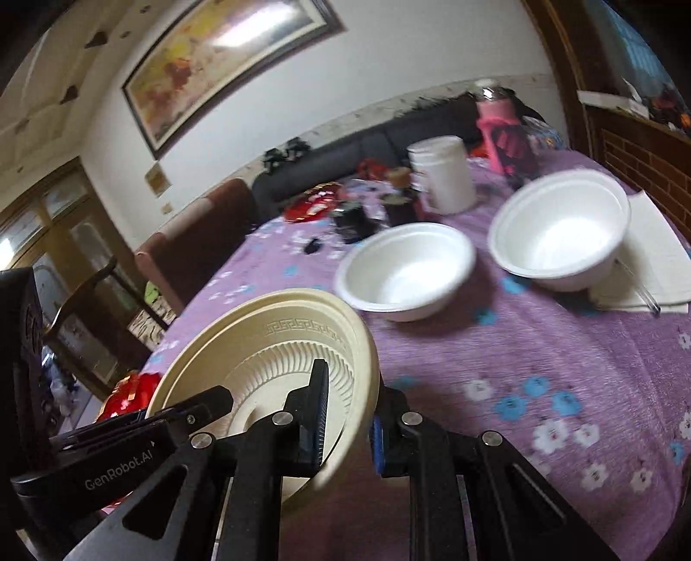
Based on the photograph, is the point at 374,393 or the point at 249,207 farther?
the point at 249,207

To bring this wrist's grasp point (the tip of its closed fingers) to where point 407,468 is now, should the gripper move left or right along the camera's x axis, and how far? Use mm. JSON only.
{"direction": "right", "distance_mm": 18}

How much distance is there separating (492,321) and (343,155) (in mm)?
1404

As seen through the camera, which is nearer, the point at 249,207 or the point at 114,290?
the point at 249,207

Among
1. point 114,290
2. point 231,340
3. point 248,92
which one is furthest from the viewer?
point 114,290

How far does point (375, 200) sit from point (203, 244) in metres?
1.286

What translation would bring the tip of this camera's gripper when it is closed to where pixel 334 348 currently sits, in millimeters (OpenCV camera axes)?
(-5, -6, 27)

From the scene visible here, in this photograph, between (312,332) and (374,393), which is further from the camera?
(312,332)

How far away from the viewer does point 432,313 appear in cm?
21.6

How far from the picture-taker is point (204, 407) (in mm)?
125

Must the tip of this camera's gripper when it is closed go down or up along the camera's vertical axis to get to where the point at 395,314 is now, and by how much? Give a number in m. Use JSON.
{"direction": "up", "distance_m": 0.022}

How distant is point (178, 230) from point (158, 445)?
60.26 inches

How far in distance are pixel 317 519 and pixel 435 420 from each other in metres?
0.109

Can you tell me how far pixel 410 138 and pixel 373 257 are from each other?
4.039 ft

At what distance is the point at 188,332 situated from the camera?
42.1 cm

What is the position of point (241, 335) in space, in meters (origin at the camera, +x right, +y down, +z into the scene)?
(-0.072, 0.027, 0.180)

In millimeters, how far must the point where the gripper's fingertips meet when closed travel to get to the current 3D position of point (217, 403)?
83

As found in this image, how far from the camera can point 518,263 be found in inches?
8.50

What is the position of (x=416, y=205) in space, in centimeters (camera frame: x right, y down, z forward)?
(10.4, -12.6, 33.9)

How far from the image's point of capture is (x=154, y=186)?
1983 millimetres

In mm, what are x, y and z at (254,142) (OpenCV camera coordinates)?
(-624, -1114, 1594)

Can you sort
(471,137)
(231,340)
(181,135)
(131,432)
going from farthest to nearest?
1. (181,135)
2. (471,137)
3. (231,340)
4. (131,432)

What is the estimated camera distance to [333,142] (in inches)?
56.35

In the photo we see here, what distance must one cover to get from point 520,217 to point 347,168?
1.295 metres

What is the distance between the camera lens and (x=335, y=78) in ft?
3.974

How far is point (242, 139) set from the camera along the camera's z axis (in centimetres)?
159.0

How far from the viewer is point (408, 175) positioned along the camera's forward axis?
1.070 feet
